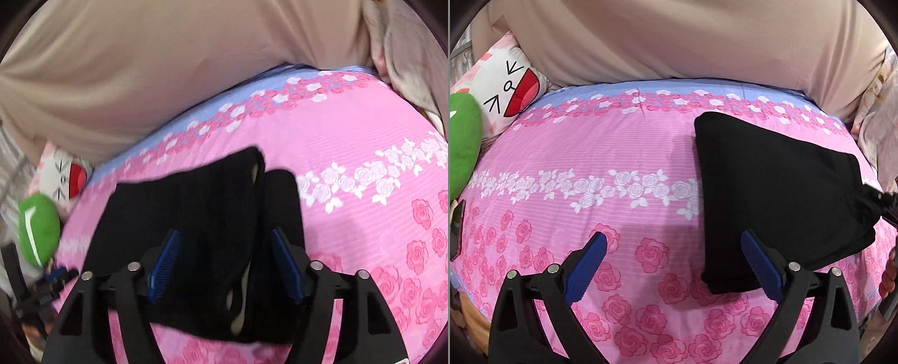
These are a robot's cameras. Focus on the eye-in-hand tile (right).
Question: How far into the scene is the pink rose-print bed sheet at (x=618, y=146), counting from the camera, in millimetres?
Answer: 272 millimeters

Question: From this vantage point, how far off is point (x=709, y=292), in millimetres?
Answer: 141 millimeters

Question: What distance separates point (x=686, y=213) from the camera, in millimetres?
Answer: 197 millimeters

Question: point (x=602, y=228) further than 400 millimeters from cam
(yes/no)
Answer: No

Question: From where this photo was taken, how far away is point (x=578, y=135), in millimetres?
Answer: 294 millimeters

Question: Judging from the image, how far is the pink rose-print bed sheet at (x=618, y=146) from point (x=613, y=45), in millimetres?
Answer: 331 millimeters

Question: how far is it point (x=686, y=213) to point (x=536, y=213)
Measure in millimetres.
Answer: 211 millimeters

